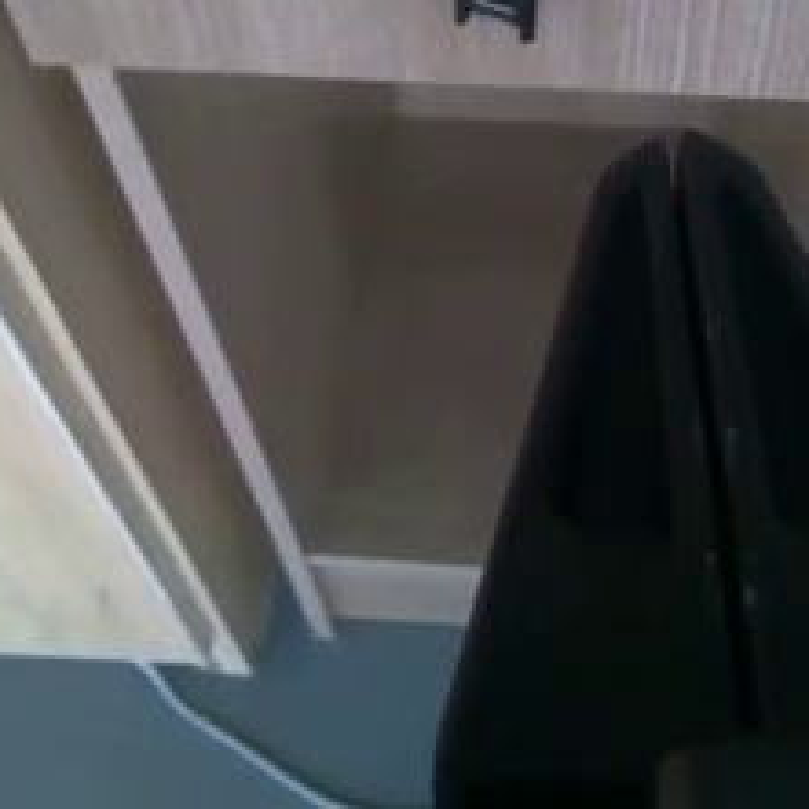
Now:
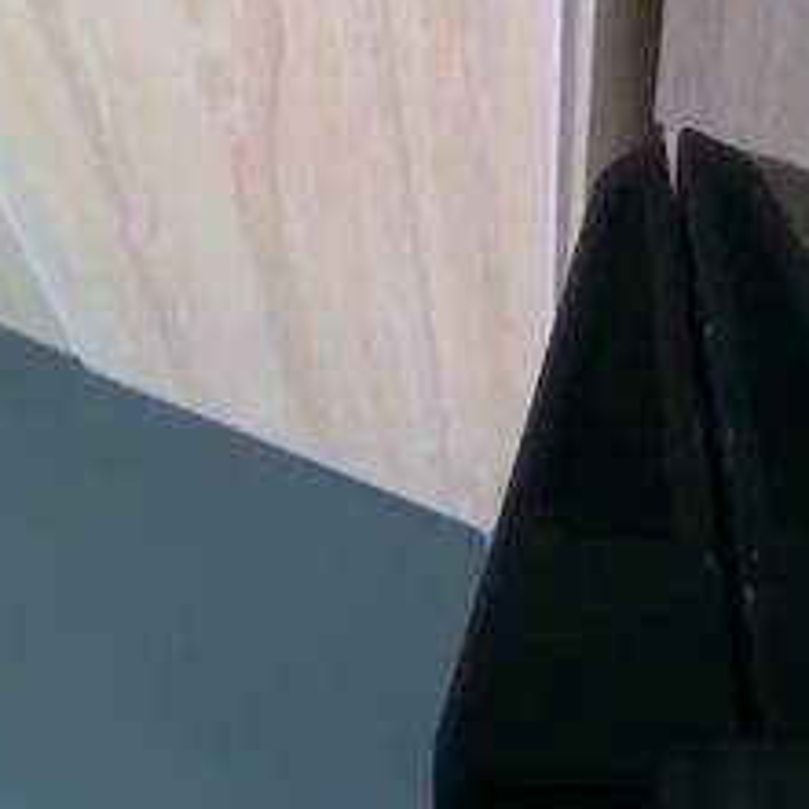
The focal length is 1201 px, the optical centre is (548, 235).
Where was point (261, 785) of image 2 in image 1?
out of view
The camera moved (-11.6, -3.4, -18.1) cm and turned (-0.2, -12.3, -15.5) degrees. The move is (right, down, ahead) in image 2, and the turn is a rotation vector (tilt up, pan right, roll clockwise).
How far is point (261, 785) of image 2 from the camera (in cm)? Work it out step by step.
Same point in image 1: out of view, so can't triangulate
Depth: about 102.3 cm
